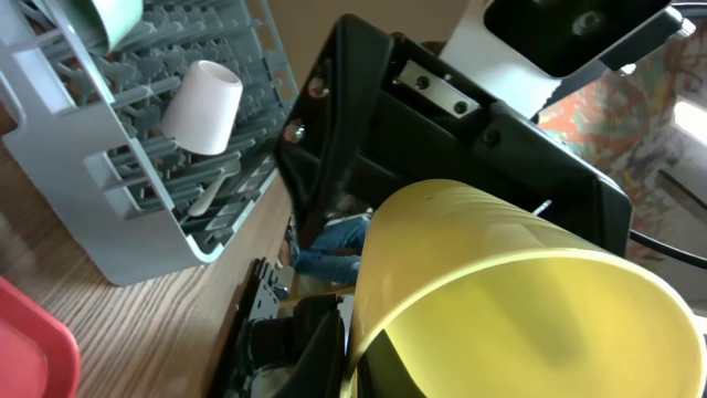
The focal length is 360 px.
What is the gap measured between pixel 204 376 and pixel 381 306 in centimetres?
46.3

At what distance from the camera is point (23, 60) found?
10.05 inches

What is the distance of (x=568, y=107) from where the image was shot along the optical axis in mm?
1991

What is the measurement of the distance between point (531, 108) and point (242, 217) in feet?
1.09

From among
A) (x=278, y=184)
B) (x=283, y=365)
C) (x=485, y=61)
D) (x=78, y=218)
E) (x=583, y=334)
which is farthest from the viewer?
(x=278, y=184)

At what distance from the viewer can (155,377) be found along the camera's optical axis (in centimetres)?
37.2

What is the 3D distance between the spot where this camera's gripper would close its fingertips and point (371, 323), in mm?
28

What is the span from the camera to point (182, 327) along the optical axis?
1.391 ft

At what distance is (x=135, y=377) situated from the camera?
1.151 ft

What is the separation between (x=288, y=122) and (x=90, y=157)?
234 millimetres

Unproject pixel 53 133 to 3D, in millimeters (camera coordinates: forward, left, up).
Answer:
(275, 233, 51)

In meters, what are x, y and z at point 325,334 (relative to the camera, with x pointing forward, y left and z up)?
(0.077, 0.006, -0.029)

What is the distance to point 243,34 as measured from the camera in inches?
25.15

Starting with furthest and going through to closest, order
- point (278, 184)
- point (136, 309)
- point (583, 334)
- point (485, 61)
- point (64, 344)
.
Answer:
1. point (278, 184)
2. point (136, 309)
3. point (64, 344)
4. point (485, 61)
5. point (583, 334)

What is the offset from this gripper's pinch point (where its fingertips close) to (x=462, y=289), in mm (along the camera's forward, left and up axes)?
(31, -39, 2)

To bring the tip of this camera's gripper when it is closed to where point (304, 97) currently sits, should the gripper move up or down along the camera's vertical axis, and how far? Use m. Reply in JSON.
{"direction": "up", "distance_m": 0.073}

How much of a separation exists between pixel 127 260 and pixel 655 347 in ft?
1.23

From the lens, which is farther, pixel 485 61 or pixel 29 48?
pixel 29 48

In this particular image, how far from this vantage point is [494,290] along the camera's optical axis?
0.394 feet

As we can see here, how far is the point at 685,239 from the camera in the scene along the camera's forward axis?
236.4 centimetres

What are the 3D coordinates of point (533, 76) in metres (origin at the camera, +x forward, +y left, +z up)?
(0.144, -0.072, 0.049)

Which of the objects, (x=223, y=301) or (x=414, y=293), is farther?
(x=223, y=301)

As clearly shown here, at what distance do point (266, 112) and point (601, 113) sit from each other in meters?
2.08

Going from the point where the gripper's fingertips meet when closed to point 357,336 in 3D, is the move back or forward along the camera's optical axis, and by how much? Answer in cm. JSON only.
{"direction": "back", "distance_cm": 2.3}

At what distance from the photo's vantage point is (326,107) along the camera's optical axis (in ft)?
0.44

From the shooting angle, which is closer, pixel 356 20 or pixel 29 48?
pixel 356 20

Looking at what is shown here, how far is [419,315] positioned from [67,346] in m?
0.31
